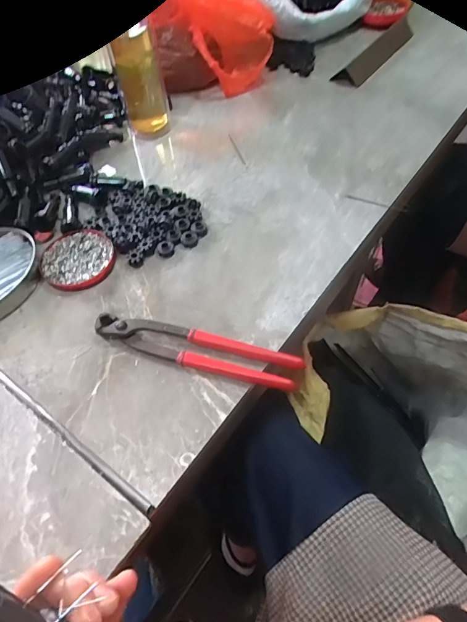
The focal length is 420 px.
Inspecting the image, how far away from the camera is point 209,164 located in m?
0.566

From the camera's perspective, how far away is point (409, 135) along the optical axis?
0.555 metres

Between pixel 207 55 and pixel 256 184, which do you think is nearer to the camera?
pixel 256 184

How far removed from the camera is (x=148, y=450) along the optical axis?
1.160 ft

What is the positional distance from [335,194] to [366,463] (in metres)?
0.364

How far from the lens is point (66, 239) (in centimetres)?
48.6

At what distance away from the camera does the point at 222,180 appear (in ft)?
1.793

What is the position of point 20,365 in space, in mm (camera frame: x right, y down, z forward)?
(-206, 53, 403)

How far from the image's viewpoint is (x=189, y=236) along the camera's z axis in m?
0.481

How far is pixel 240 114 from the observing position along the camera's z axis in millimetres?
622

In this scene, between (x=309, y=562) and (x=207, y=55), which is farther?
(x=207, y=55)

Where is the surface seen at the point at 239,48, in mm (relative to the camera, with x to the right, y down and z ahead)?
(10, -398, 631)

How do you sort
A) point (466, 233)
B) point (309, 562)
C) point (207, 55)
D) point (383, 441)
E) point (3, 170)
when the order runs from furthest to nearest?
1. point (466, 233)
2. point (207, 55)
3. point (383, 441)
4. point (3, 170)
5. point (309, 562)

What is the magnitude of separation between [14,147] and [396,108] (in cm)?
53.2

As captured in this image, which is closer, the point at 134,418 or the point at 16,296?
the point at 134,418

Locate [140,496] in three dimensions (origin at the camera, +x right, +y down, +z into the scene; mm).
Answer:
(-74, 148, 332)

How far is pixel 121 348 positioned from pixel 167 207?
0.632 feet

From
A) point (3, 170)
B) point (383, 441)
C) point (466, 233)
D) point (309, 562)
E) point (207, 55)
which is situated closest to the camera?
point (309, 562)

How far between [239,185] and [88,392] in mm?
318

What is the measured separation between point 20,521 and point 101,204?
0.353m

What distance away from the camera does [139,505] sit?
0.328 meters

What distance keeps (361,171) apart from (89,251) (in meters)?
0.355

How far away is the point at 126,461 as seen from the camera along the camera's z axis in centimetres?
34.8
